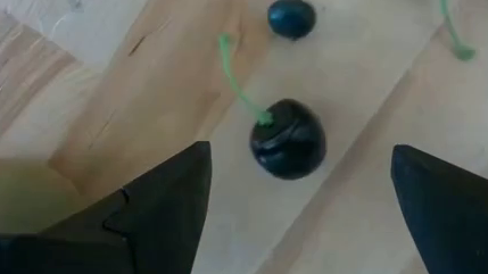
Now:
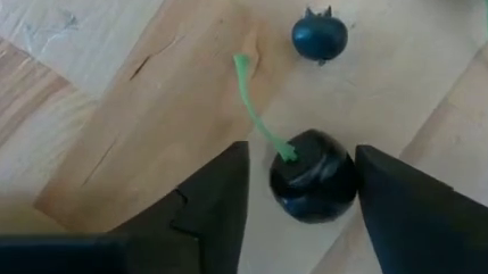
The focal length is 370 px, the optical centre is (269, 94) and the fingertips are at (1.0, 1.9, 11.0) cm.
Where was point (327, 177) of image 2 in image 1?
[299, 137]
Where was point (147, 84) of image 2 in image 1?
[143, 60]
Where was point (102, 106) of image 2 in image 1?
[105, 79]
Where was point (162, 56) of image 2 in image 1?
[155, 35]
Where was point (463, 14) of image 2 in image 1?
out of view
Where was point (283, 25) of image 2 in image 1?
[261, 7]
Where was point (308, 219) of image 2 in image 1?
[286, 176]
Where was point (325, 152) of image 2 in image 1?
[298, 117]
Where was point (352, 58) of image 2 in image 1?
[323, 36]
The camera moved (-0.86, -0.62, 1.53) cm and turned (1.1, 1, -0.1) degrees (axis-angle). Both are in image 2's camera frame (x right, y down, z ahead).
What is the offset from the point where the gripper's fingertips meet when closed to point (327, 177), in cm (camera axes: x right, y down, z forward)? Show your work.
Match in image 1: (299, 137)
Lens distortion: small
Corrected for the turn = (299, 137) rotated by (-1.1, -1, 0.1) degrees = (292, 144)
Disparity in x = 292 - 327 = -35 px
Pixels from centre = 292 - 269 = 23 px
Depth = (focal length × move right - pixels from centre × move ahead) / disparity = (370 × (-0.86) - 23 × 1.53) / (-35) = (-318.2 - 35.19) / (-35) = -353.39 / (-35) = 10.1 cm
Right of the camera = (x - centre x) × depth / focal length = (327 - 269) × 10.1 / 370 = 1.6 cm
Down from the camera = (y - centre y) × depth / focal length = (177 - 94) × 10.1 / 370 = 2.3 cm
Offset = (right, down, depth) - fingertips = (1.6, 2.3, 10.1) - (1.0, 1.9, 11.0) = (0.6, 0.4, -0.9) cm
Between the fingers? yes
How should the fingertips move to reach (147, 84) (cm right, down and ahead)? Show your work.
Match in image 1: (143, 60)
Lens distortion: small
Corrected for the turn = (143, 60) rotated by (-1.1, -1, 0.1) degrees = (136, 67)
Disparity in y = 67 - 84 = -17 px
Pixels from centre = 67 - 94 = -27 px
Depth = (focal length × move down - pixels from centre × move ahead) / disparity = (370 × (-0.62) - (-27) × 1.53) / (-17) = (-229.4 - (-41.31)) / (-17) = -188.09 / (-17) = 11.1 cm
Right of the camera = (x - centre x) × depth / focal length = (147 - 269) × 11.1 / 370 = -3.7 cm
Down from the camera = (y - centre y) × depth / focal length = (84 - 94) × 11.1 / 370 = -0.3 cm
Offset = (right, down, depth) - fingertips = (-3.7, -0.3, 11.1) - (1.0, 1.9, 11.0) = (-4.7, -2.2, 0.1) cm
Between the fingers? no
